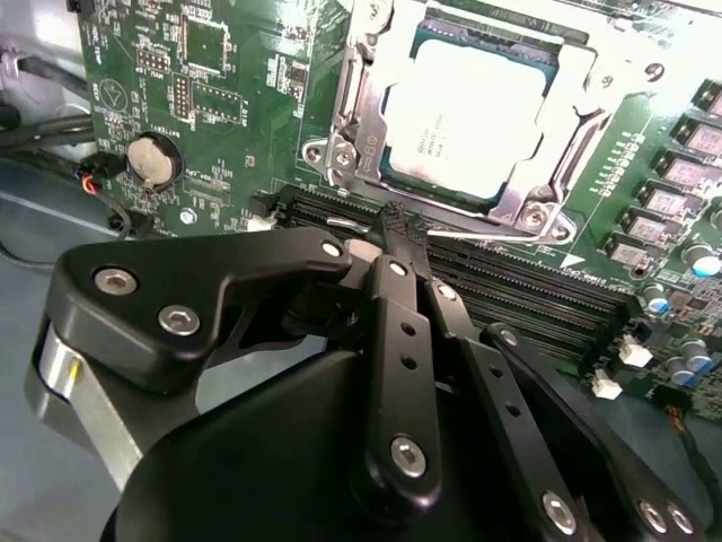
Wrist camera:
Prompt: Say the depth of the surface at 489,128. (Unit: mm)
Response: 139 millimetres

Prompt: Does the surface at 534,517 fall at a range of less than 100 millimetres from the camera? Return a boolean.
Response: true

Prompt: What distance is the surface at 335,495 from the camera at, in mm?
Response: 61 millimetres

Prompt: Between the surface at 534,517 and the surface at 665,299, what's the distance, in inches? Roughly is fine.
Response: 5 inches

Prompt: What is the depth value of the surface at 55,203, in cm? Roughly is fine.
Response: 21 centimetres

